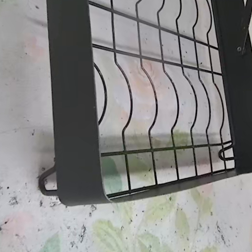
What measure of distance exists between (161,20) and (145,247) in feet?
0.75

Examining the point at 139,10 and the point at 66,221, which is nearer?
the point at 66,221

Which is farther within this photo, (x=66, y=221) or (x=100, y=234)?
(x=100, y=234)

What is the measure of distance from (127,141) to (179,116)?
0.08 meters

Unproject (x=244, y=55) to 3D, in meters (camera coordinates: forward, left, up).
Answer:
(0.415, -0.162, 0.090)

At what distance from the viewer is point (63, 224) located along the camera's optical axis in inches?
10.29

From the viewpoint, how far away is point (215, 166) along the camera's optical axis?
0.40m

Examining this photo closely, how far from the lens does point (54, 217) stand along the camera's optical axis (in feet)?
0.84

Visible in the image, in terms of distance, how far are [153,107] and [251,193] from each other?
25.5 centimetres

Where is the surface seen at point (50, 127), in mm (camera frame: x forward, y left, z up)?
(265, 60, 0)

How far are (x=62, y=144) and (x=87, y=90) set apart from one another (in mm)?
43

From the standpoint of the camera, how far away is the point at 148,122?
13.42 inches

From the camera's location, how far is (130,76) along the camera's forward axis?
323 millimetres

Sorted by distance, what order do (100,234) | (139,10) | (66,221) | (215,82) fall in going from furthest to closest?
(215,82) > (139,10) > (100,234) > (66,221)

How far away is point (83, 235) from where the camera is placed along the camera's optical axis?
0.891ft

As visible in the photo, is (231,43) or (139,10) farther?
(231,43)

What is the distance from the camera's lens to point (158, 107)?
0.35 meters

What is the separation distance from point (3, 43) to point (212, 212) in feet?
1.00

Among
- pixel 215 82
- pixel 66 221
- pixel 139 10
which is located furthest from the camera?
pixel 215 82

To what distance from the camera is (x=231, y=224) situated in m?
0.43

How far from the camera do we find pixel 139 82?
33.1 centimetres

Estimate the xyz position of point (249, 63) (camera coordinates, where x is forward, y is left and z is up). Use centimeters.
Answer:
(41.0, -16.7, 8.0)
